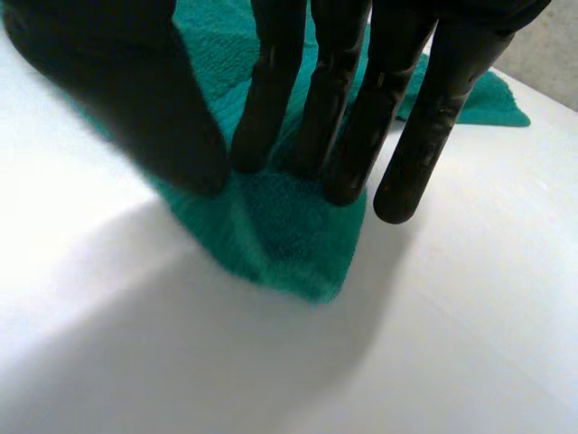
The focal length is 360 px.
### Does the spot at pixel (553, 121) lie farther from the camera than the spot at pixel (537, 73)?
no

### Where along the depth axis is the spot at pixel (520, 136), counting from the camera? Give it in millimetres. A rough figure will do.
305

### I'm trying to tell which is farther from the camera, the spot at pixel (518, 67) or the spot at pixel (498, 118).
spot at pixel (518, 67)

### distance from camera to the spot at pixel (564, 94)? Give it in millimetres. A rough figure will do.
508

